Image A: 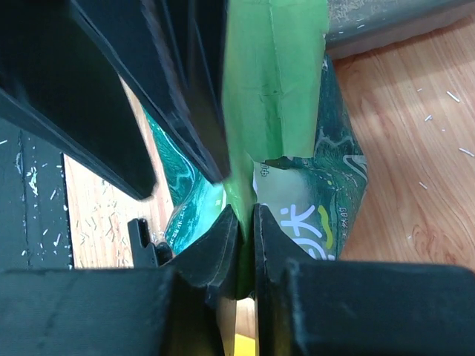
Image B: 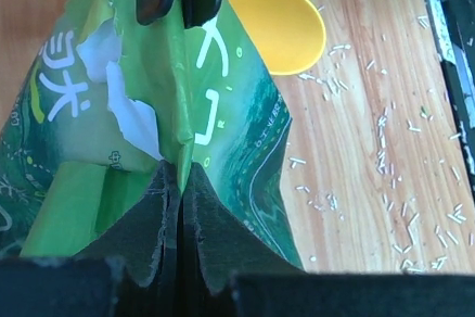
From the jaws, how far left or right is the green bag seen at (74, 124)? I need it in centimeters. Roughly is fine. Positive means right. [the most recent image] -4
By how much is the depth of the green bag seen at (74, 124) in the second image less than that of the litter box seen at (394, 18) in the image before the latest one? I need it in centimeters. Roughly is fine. 7
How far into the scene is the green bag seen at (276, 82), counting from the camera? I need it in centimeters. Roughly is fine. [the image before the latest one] 16
